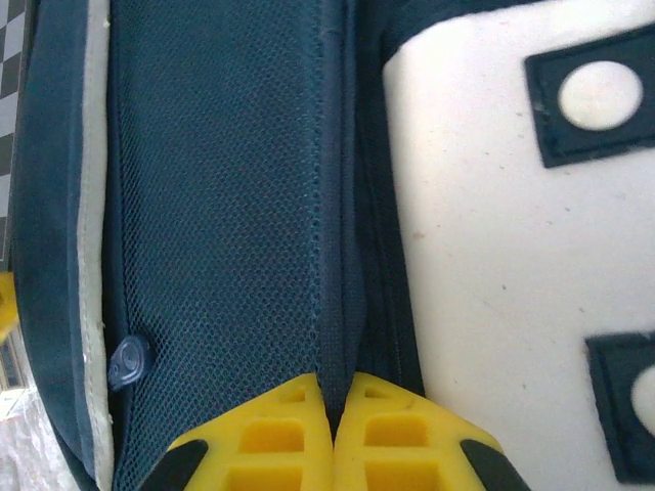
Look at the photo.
In this picture, how far from the camera is the thin backpack at column 214, row 205 in cm?
=> 12.1cm
please estimate depth for pixel column 436, row 148
Give it in cm.
=> 9.2cm
Pixel column 168, row 417 is how far from the camera in cm?
=> 12.4cm
